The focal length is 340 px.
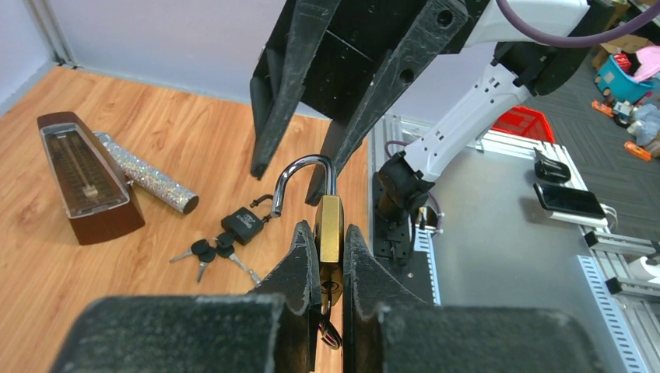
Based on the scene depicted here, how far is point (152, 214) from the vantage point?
56.7 centimetres

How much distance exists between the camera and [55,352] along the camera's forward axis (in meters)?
0.425

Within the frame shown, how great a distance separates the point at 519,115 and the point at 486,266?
1958 millimetres

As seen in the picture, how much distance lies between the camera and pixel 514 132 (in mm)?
2330

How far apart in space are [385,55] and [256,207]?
48.6 centimetres

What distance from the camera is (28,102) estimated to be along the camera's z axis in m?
0.653

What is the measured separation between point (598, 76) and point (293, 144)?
12.466 ft

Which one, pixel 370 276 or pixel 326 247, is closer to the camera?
pixel 370 276

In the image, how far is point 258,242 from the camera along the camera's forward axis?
0.579 m

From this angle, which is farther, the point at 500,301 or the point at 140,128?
the point at 140,128

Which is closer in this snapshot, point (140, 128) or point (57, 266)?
point (57, 266)

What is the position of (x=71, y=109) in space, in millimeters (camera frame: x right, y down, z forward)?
(-527, -159, 662)

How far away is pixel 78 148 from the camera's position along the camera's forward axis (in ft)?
1.374

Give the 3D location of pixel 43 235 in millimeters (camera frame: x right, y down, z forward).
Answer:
(-447, 70, 507)

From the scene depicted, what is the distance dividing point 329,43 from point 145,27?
0.723 meters

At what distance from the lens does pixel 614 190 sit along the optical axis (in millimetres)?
2289

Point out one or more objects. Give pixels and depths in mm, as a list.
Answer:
- brown wooden metronome (84, 177): 446 mm
- glittery silver tube (147, 173): 569 mm
- brass padlock (328, 225): 125 mm

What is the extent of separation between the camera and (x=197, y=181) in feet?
2.052
